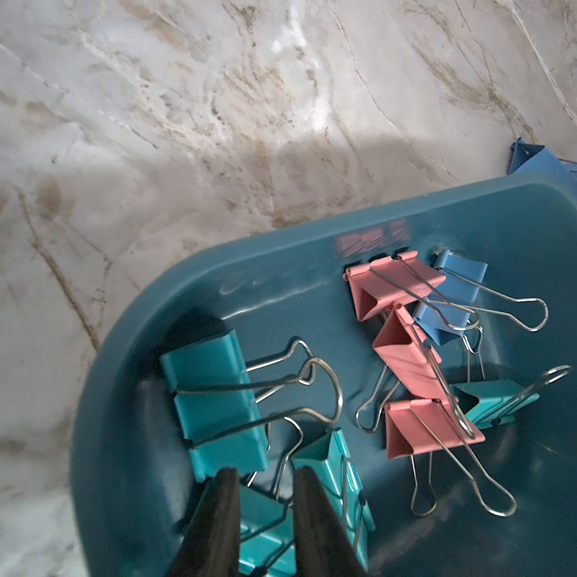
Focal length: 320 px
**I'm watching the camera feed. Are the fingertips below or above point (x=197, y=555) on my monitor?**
The fingertips appear above point (x=197, y=555) in the shot.

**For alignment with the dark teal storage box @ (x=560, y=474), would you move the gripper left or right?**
The dark teal storage box @ (x=560, y=474)? right.

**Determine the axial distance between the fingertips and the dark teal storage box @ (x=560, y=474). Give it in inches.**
The dark teal storage box @ (x=560, y=474): 2.4 inches.

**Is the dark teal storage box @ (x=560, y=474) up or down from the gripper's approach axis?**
You'd move down.

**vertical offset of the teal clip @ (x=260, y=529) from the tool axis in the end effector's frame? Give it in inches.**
You'd move 1.9 inches down.

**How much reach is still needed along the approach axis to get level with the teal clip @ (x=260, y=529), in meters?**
Estimated 0.015 meters.

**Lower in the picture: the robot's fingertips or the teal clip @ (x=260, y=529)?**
The teal clip @ (x=260, y=529) is lower in the picture.

